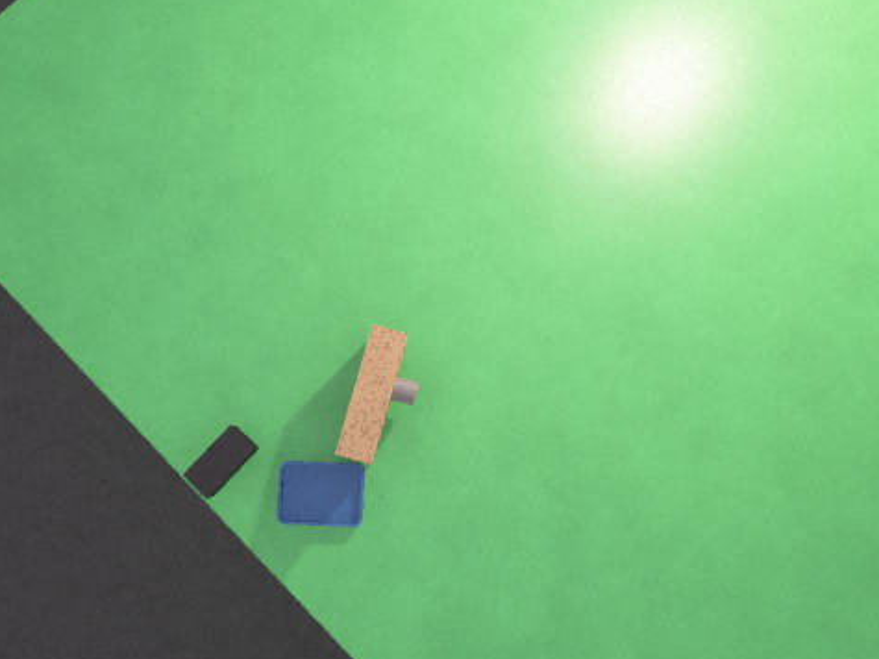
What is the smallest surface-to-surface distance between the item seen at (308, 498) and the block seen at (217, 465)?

Around 2.9 cm.

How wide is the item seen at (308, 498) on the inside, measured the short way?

Around 5.5 cm.

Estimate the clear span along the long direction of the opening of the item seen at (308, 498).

Around 7.8 cm.

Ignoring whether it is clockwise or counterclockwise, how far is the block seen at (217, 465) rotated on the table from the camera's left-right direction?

Around 48 deg.

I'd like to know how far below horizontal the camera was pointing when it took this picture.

Around 81 deg.

